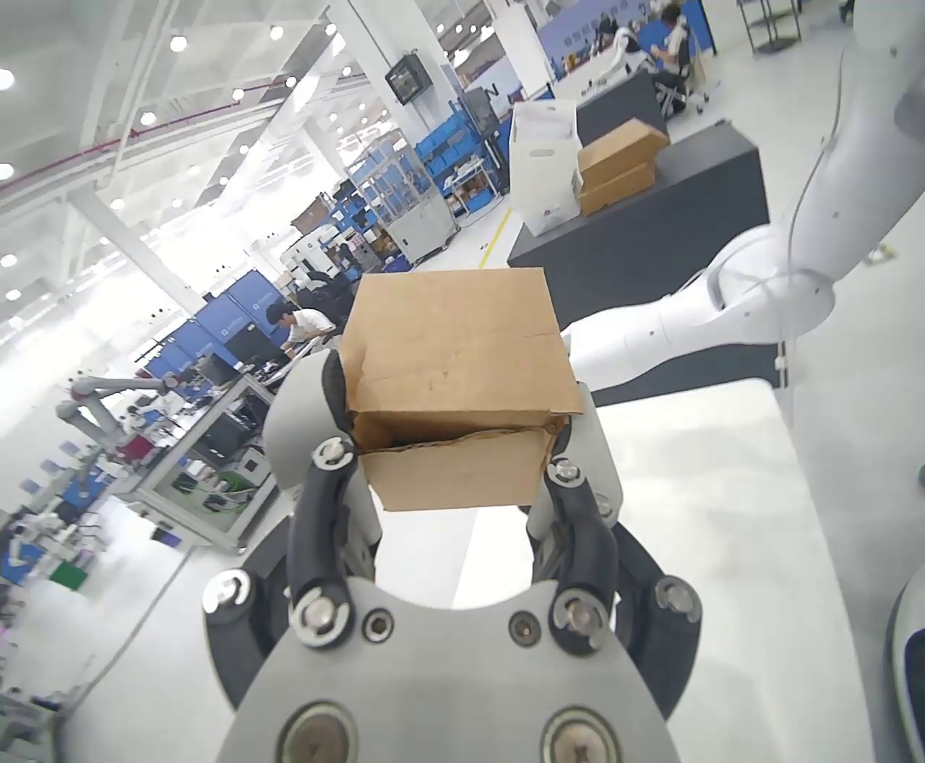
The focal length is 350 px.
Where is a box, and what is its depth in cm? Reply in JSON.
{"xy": [455, 376], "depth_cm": 11.2}
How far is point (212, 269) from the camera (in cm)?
696.0
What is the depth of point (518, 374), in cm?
11.1
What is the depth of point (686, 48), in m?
3.413
